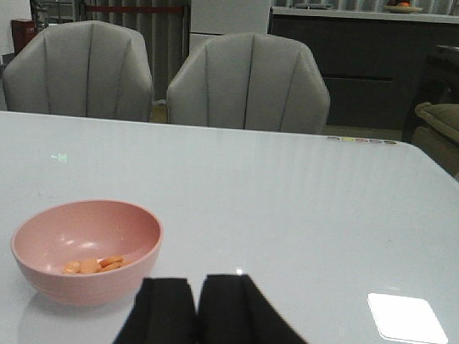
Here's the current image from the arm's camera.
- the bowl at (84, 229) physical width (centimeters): 12.0
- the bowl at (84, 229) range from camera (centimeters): 44.0
